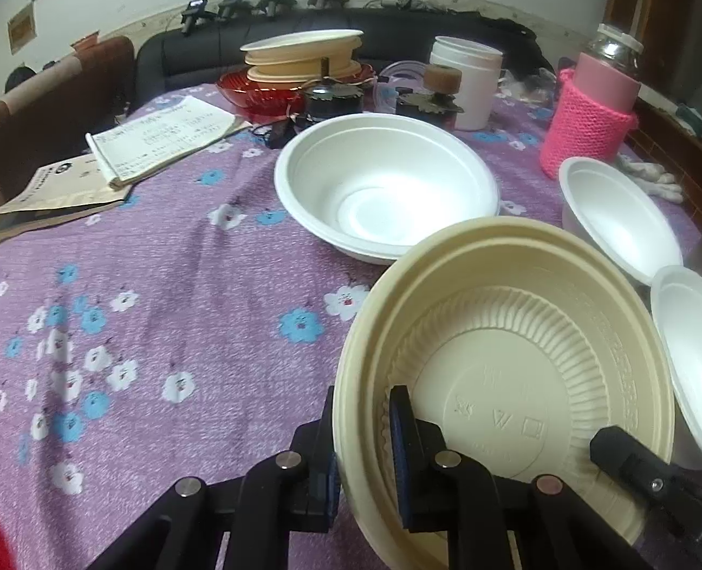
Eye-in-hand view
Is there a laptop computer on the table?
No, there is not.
Okay, the red dish near (257, 94) versus the spot at (396, 394): which one's closer to the camera? Return JSON.
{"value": "spot at (396, 394)"}
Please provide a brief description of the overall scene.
A table covered with a floral cloth holds several bowls, an open notebook, and assorted containers. Black gripper jaws are visible in the foreground at a cream-coloured bowl. Dark seating stands behind the table.
Does the cream ribbed bowl near (506, 369) appear closer to the camera than the large white foam bowl near (387, 179) in this picture? Return JSON.
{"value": true}
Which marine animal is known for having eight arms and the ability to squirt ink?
The octopus.
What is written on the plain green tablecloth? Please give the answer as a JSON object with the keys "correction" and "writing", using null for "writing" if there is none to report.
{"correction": "The tablecloth is not plain green; it is purple with white and blue flowers.", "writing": null}
